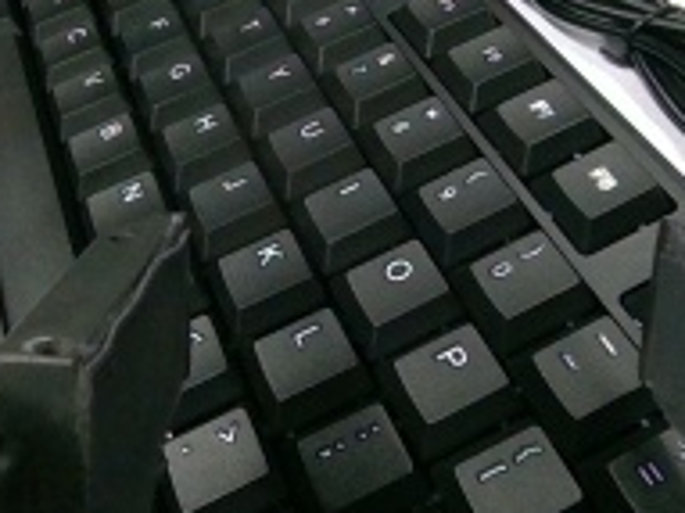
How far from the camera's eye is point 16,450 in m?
0.07

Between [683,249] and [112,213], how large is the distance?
0.10 meters

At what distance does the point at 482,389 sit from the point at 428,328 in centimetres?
1.5

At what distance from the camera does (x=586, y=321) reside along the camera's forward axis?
0.12 m

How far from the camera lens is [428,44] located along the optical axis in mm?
164

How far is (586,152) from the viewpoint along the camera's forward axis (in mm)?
144

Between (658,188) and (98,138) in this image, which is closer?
(658,188)

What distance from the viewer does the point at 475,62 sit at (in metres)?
0.15

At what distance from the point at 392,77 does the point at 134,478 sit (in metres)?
0.10

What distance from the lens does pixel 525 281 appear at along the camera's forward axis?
127 millimetres

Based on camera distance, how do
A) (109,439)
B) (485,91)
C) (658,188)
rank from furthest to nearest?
(485,91), (658,188), (109,439)

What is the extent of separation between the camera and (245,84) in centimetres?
16.5

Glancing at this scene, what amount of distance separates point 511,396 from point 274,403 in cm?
3.7

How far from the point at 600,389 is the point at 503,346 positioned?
1.6cm

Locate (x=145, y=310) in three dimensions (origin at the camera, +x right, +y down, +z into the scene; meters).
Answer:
(-0.020, 0.005, 0.078)

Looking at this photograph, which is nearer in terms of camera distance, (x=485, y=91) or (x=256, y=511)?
(x=256, y=511)

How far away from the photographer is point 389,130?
0.15 m

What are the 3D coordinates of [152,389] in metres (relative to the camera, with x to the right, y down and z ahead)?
(-0.019, 0.013, 0.080)

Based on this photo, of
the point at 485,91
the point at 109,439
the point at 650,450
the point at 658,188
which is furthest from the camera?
the point at 485,91

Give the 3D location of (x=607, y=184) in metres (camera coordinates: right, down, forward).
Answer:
(0.046, -0.012, 0.133)

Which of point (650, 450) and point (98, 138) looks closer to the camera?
point (650, 450)

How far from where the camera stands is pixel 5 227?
157mm

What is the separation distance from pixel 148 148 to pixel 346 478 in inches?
3.34
